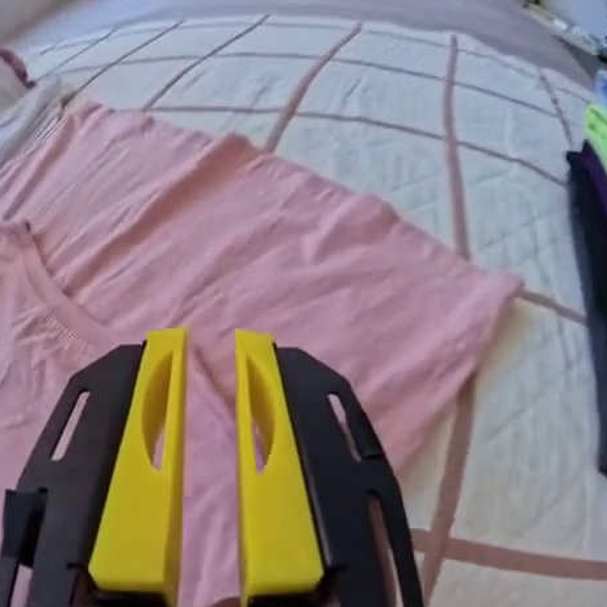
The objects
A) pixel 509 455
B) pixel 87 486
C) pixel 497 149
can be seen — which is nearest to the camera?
pixel 87 486

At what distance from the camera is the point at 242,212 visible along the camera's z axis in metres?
0.29

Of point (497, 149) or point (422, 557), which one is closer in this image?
point (422, 557)

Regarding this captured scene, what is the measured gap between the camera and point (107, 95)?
1.480 ft

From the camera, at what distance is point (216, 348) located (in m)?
0.22

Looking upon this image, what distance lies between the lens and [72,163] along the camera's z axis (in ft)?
1.15

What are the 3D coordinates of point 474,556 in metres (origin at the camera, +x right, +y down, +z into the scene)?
(0.103, 0.129, 0.163)

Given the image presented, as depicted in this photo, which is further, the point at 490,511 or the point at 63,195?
the point at 63,195

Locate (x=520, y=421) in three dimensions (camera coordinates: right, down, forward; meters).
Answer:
(0.141, 0.065, 0.209)

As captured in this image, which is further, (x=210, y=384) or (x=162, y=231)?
(x=162, y=231)

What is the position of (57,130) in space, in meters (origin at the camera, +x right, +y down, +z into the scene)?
(-0.305, -0.249, 0.397)

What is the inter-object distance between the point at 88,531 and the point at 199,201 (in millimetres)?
286

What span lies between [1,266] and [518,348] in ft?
1.37

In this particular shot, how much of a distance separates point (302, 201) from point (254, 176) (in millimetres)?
54

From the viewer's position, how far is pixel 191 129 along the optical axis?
0.37 meters

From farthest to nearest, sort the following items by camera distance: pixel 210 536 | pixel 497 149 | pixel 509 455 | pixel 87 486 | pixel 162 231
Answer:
pixel 497 149 → pixel 162 231 → pixel 509 455 → pixel 210 536 → pixel 87 486

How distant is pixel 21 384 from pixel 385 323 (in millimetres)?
245

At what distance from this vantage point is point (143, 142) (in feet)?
1.19

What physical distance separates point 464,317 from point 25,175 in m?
0.47

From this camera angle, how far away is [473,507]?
178 mm

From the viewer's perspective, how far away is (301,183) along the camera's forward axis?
1.040 ft

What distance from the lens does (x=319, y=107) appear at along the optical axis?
401 millimetres

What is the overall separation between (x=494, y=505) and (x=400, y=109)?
404mm
